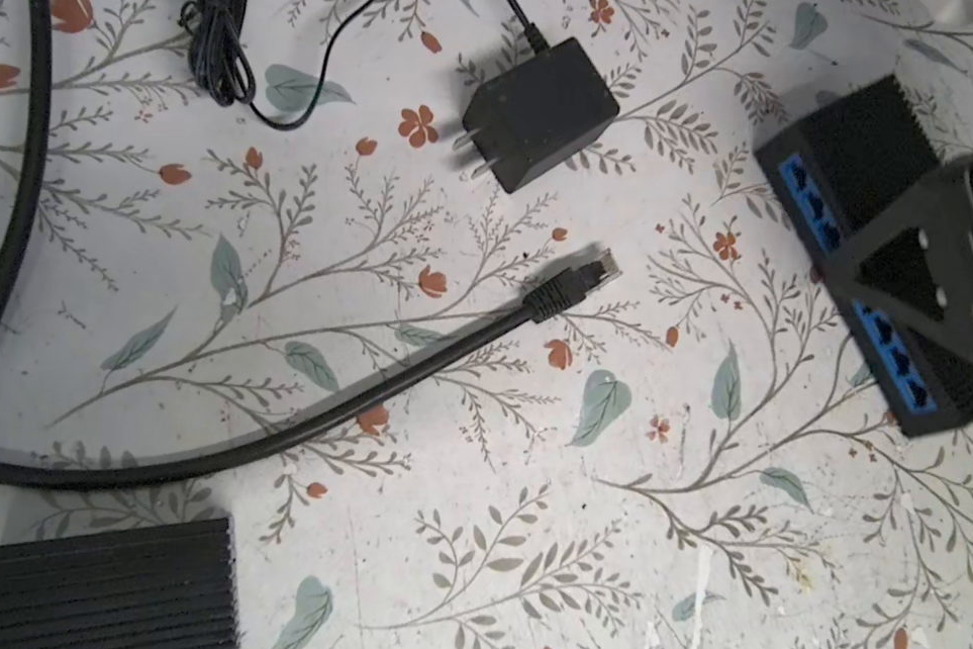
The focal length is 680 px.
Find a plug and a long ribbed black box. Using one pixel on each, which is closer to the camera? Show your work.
Plug: at (543, 108), depth ≈ 25.7 cm
Long ribbed black box: at (98, 618), depth ≈ 18.1 cm
Depths: 18.1 < 25.7
Answer: long ribbed black box
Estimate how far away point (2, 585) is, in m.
0.177
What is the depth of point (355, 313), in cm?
24.7
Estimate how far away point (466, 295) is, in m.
0.261
